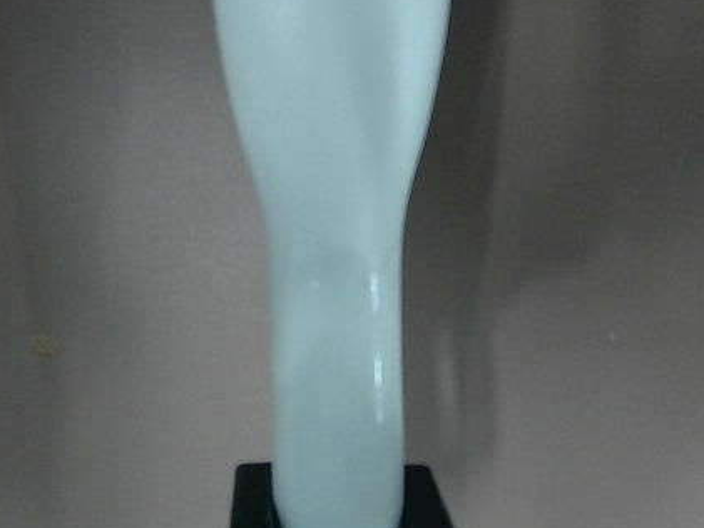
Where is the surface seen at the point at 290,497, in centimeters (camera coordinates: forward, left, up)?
(13.9, 1.1, -4.2)

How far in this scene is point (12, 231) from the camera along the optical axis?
0.190 meters

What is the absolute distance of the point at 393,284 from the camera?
0.143 m

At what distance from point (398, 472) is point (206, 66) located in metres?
0.100

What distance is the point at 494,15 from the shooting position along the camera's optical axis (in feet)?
0.584

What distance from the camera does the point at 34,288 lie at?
19.7cm

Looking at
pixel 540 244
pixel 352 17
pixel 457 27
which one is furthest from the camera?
pixel 540 244

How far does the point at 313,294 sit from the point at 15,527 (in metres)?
0.150

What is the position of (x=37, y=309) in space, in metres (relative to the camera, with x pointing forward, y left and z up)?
(0.199, 0.083, -0.012)

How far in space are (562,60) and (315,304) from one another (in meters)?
0.091

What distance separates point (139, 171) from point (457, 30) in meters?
0.082

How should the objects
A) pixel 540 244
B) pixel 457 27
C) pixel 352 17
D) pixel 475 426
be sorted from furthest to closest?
pixel 475 426 > pixel 540 244 > pixel 457 27 > pixel 352 17

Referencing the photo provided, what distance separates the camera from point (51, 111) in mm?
178

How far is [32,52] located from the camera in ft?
0.565

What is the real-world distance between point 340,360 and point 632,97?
0.103m

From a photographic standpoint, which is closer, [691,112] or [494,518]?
[691,112]

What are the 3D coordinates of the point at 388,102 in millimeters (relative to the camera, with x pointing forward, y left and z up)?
(135, -6, 28)

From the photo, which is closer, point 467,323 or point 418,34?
point 418,34

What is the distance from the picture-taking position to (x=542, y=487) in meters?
0.235

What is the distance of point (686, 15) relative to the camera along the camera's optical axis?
0.597 ft

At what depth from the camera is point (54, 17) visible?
0.170 metres

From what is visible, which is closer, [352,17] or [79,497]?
[352,17]

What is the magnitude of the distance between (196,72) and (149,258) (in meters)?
0.050
